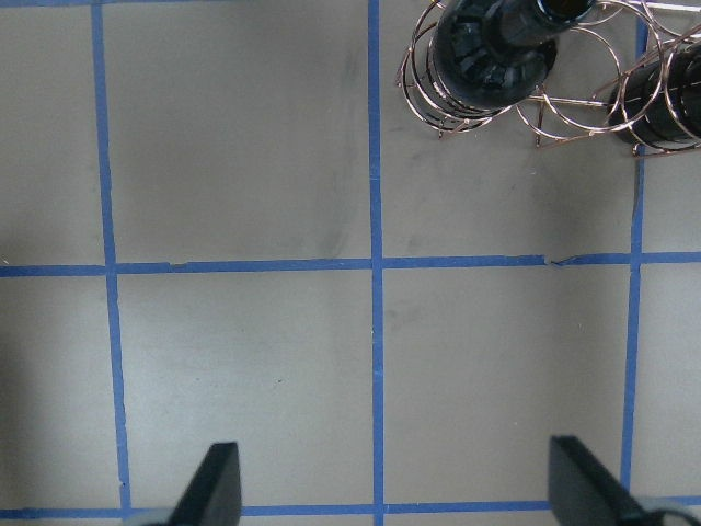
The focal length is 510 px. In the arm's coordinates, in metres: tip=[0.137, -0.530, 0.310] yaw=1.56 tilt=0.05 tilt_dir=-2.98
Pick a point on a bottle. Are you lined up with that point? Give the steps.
Bottle: at (495, 48)
Spot straight below the gripper: (369, 310)
Error right in the picture ≈ 0.063 m
Error up in the picture ≈ 0.165 m
Picture right, in the arm's axes = (cos(yaw), sin(yaw)) = (cos(1.56), sin(1.56)) = (0.011, 1.000)
Picture up, in the arm's axes = (-sin(yaw), cos(yaw)) = (-1.000, 0.011)
Move = error right * picture right + error up * picture up = 0.063 * (0.011, 1.000) + 0.165 * (-1.000, 0.011) = (-0.164, 0.065) m
New position = tip + move = (0.137, -0.530) + (-0.164, 0.065) = (-0.027, -0.465) m
Distance to move = sqrt((-0.164)^2 + 0.065^2) = 0.176 m
Lined up (within 0.02 m)? 0.176 >= 0.02, so no
